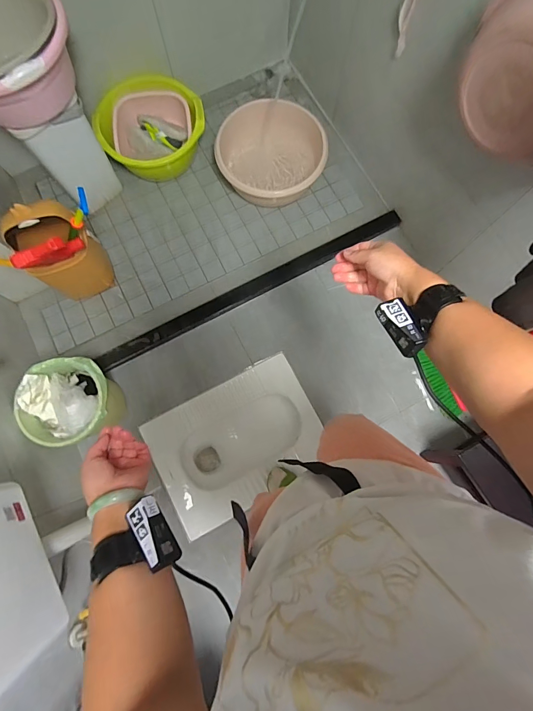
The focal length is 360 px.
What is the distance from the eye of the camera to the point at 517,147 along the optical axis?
0.809m

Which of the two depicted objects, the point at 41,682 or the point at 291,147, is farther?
the point at 291,147

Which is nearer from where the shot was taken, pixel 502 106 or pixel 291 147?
pixel 502 106

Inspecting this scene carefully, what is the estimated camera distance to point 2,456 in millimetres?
942

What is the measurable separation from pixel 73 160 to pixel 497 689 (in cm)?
158.0

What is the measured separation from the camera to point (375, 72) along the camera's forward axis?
118.3cm

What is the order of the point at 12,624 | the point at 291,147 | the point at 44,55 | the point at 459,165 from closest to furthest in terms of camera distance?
the point at 12,624
the point at 44,55
the point at 459,165
the point at 291,147

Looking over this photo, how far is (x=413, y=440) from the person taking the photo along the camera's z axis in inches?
48.20

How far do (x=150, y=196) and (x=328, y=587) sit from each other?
5.103ft

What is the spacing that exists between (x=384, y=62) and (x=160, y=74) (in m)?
0.798

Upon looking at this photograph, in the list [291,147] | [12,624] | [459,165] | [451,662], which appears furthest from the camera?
[291,147]

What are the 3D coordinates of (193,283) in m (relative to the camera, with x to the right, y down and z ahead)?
(-0.281, -0.277, 1.388)

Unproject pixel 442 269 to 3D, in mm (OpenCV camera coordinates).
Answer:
(650, -316, 1328)

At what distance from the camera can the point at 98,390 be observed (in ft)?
3.517

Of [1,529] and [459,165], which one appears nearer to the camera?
[1,529]

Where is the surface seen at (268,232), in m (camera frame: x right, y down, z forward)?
(0.009, -0.494, 1.444)

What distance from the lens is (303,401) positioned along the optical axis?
4.356ft

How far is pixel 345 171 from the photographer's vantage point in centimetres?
147.2

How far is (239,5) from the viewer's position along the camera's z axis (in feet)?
4.446

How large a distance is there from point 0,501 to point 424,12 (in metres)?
1.507

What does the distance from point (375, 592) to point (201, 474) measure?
1.195m

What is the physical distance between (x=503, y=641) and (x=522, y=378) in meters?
0.230

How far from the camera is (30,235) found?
3.604 feet
